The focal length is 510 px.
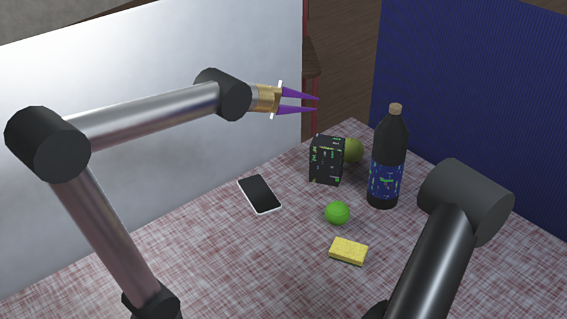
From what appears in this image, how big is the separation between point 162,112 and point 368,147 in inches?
35.26

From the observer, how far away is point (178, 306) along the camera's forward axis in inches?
42.77

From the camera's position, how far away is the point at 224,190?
4.881ft

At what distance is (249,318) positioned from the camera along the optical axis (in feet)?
3.787

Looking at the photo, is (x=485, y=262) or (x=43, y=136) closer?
(x=43, y=136)

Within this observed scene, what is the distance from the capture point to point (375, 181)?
137.0 centimetres

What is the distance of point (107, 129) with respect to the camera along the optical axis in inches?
31.20

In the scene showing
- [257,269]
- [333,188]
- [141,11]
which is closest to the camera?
[257,269]

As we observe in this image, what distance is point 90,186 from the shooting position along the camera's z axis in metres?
0.799

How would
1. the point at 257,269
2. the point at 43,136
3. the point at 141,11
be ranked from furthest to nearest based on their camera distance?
1. the point at 141,11
2. the point at 257,269
3. the point at 43,136

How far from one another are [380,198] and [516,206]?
0.449 m

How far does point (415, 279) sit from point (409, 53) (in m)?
1.053

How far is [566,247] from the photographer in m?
1.303

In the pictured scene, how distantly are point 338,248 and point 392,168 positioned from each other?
249 mm

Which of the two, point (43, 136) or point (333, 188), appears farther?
point (333, 188)

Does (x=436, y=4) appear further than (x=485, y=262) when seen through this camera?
Yes

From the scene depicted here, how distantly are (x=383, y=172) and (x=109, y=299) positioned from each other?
0.738 m

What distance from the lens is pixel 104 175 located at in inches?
61.30

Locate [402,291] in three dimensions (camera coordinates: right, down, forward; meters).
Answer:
(0.159, 0.177, 0.689)

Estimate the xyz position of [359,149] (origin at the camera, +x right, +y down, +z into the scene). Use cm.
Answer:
(22.8, -3.1, 153.4)

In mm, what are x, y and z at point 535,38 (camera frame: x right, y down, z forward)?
(621, -297, 1267)

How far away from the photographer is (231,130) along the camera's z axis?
1820 mm

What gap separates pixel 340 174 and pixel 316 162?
0.286 ft
